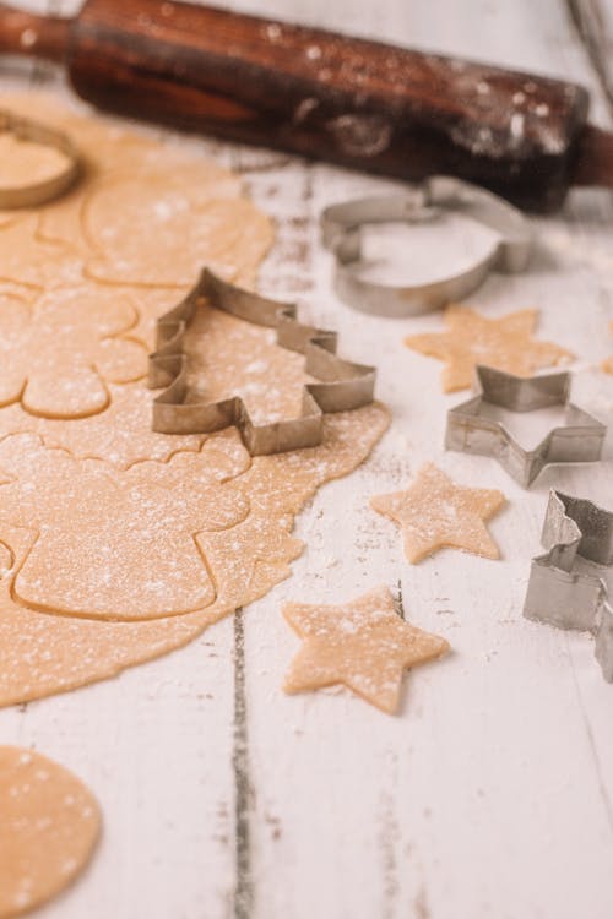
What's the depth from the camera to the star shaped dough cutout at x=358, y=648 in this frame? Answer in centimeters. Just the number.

57.7

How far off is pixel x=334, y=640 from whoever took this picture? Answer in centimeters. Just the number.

57.9

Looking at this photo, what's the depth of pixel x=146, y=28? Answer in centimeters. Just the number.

81.7

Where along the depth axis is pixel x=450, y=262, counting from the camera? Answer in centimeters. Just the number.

77.1

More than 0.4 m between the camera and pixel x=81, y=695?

Yes

